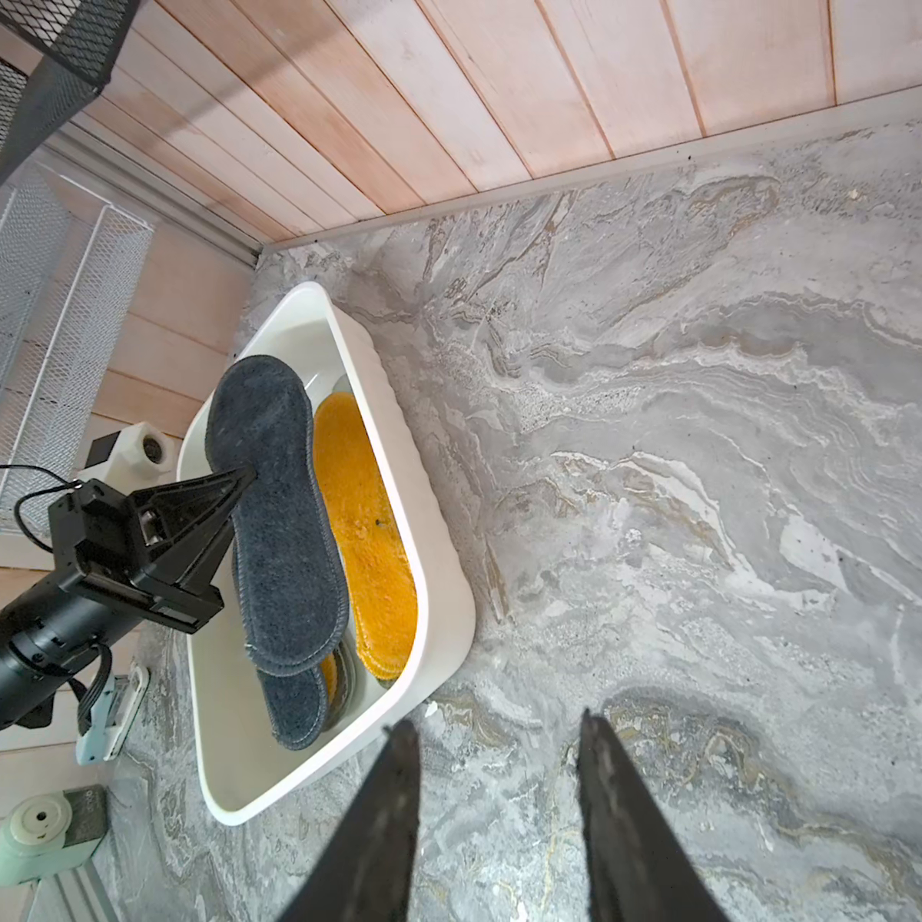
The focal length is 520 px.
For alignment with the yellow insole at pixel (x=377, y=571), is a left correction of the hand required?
Yes.

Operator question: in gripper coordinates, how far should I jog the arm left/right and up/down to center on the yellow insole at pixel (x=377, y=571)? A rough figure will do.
Left 9cm, then down 15cm.

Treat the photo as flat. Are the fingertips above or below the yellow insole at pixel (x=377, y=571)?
Below.

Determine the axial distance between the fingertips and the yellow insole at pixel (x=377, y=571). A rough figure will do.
Approximately 23cm.

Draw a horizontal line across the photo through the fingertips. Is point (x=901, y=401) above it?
Yes.

